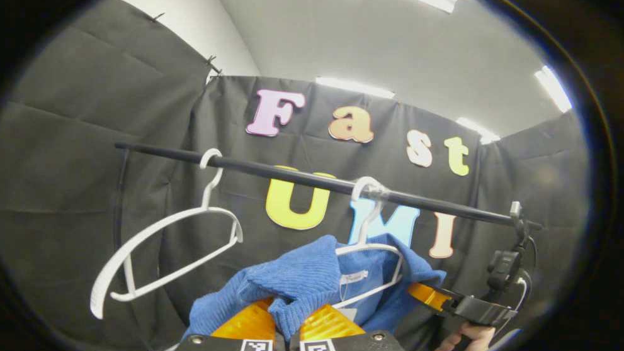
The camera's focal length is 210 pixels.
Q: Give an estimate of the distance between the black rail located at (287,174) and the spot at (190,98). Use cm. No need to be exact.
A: Best guess: 112 cm.
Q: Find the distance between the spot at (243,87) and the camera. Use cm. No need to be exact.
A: It's about 105 cm away.
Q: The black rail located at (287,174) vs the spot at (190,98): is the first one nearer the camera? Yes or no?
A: yes
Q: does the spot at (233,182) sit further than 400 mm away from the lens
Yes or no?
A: yes
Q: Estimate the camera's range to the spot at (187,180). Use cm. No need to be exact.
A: Looks like 88 cm.
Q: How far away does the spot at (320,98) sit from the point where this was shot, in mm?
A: About 1054 mm.
